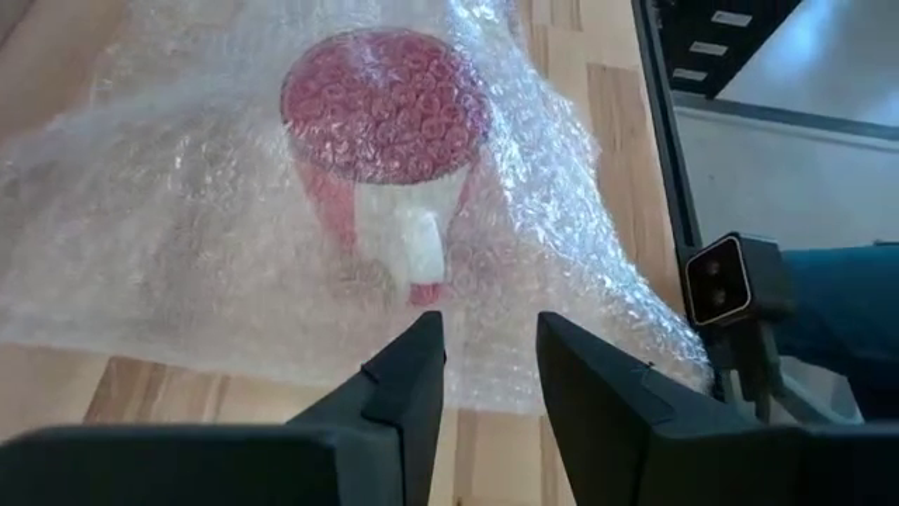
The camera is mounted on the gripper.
[request] To get to the red mug at 385,113, does the bubble wrap at 242,219 need to travel up or down in the frame?
[reply] up
[request] which direction does the bubble wrap at 242,219 have to move sideways to be centered in the pic?
[reply] right
[request] In the photo, does the red mug at 385,113 sit to the right or to the left of the fingertips?
[reply] left
